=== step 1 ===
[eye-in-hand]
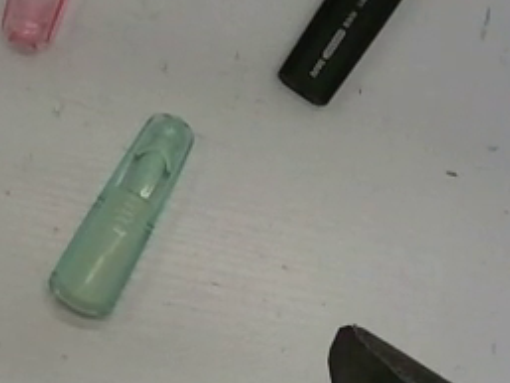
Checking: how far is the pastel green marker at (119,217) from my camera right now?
11.6 in
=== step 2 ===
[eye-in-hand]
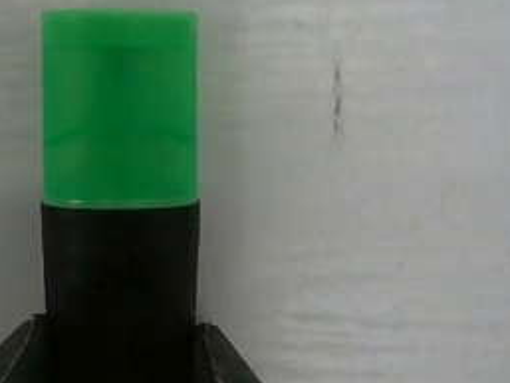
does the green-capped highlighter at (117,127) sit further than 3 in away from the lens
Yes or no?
yes
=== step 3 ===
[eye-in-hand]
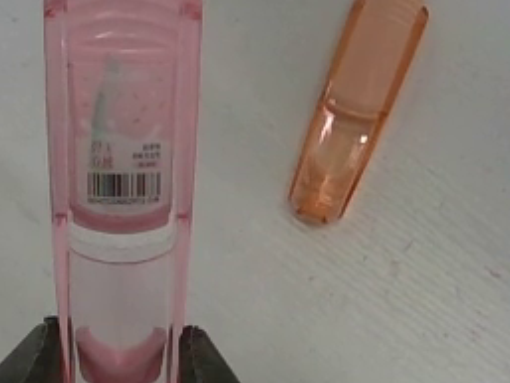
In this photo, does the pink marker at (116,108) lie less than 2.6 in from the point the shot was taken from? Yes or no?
no
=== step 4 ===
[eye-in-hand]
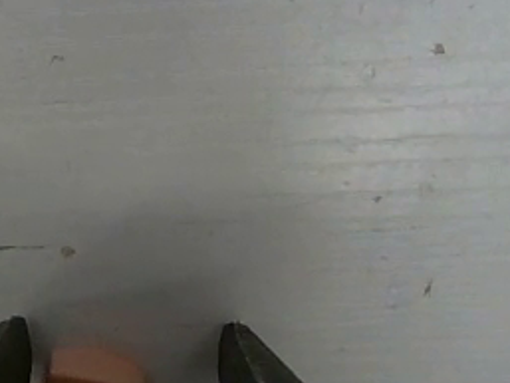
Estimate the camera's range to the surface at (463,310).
5.9 in
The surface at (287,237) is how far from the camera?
5.6 in
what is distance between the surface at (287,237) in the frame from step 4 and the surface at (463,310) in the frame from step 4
1.4 in
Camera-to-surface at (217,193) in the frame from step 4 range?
5.4 in
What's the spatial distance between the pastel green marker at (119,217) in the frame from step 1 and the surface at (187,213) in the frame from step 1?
1.2 in
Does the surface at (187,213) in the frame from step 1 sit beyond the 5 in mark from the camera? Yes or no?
yes
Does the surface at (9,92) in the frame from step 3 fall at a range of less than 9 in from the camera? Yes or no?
no
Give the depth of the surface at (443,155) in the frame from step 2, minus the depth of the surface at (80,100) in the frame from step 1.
-6.4 in
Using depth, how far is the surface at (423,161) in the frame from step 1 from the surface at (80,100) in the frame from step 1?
5.7 in
